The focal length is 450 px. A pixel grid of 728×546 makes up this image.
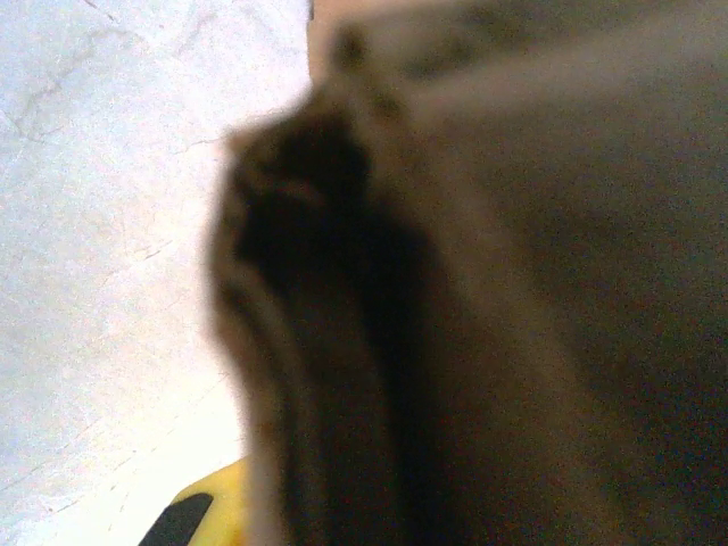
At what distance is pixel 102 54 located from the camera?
20.0 cm

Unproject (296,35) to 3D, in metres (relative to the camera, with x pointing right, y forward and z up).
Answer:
(-0.040, 0.293, 0.158)

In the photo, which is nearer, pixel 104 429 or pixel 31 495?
pixel 31 495

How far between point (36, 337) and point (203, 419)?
0.307 ft

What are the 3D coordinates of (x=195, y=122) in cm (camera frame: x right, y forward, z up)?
(-8.6, 23.7, 8.1)

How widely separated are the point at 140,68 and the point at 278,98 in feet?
0.29

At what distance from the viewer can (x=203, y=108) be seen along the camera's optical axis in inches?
9.45

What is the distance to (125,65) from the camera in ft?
0.68

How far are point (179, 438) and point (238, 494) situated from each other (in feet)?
0.63

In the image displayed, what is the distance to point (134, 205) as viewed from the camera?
21.3 centimetres

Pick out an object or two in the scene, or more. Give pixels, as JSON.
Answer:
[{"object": "blurred dark cardboard", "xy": [512, 286]}]

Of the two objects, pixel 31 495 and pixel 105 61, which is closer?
pixel 31 495

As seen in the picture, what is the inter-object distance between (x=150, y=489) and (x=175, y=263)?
113 mm

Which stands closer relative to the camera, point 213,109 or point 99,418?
point 99,418

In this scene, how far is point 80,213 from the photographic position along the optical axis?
0.19 metres

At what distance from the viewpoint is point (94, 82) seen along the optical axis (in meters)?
0.20

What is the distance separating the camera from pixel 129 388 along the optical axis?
0.693 ft

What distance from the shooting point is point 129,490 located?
21.2 cm
